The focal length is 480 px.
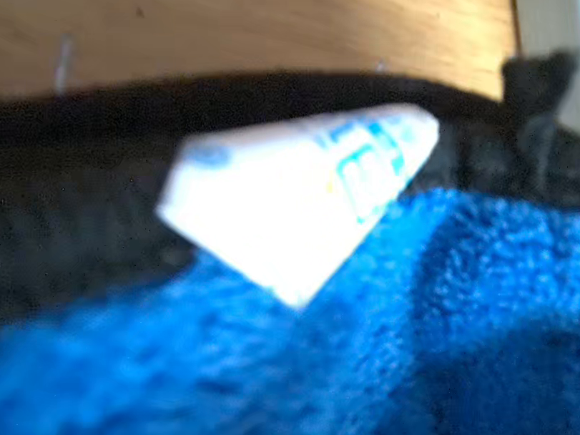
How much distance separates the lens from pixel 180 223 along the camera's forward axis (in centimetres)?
6.3

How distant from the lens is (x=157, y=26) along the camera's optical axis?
0.095m

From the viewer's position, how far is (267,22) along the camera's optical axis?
9.9 cm

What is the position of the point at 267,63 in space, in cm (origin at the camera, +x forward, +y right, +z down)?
(9.8, -0.2, -2.6)

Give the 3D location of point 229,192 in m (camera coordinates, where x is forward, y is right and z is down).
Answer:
(0.061, -0.006, -0.002)

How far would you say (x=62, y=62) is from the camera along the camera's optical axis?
3.59 inches

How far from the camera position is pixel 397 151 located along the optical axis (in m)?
0.063

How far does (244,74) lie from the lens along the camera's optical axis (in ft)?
0.318

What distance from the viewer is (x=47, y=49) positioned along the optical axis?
91 millimetres

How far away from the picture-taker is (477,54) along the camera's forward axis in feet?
0.359

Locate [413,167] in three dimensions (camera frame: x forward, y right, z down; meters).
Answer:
(0.064, 0.017, -0.006)

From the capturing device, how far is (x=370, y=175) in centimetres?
6.3
